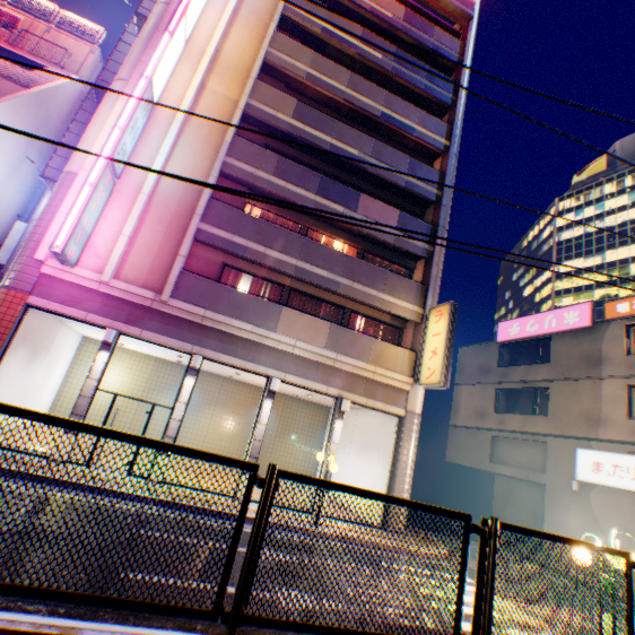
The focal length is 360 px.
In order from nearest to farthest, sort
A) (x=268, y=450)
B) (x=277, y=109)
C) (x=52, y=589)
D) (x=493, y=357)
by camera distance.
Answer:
(x=52, y=589) < (x=277, y=109) < (x=268, y=450) < (x=493, y=357)

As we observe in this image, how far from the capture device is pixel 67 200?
38.2 ft

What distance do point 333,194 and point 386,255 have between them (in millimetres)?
4092

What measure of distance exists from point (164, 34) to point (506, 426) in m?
25.9

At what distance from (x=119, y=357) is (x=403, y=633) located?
18.5m

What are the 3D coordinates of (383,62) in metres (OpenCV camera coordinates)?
(3.37, -13.14, 18.58)

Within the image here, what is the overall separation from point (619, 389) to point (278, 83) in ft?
72.0

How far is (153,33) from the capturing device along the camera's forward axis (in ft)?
47.3

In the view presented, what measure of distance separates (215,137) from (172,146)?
1.84m

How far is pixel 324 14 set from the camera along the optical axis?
702 inches

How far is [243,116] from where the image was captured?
16015mm

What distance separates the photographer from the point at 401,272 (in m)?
18.3

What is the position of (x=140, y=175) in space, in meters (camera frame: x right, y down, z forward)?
(-6.59, -5.27, 13.03)

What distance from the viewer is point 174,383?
18892 millimetres

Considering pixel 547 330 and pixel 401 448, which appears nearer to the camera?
pixel 401 448

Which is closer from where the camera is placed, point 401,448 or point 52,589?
point 52,589

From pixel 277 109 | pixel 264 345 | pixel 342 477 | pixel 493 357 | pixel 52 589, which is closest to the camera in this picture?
pixel 52 589

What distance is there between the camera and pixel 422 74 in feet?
63.7

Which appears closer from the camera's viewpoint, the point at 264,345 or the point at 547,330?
the point at 264,345

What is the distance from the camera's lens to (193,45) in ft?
49.1

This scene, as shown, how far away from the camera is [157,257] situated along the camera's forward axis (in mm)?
12672

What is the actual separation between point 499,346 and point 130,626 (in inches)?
1003

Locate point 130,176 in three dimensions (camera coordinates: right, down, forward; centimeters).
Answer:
(-690, -518, 1290)
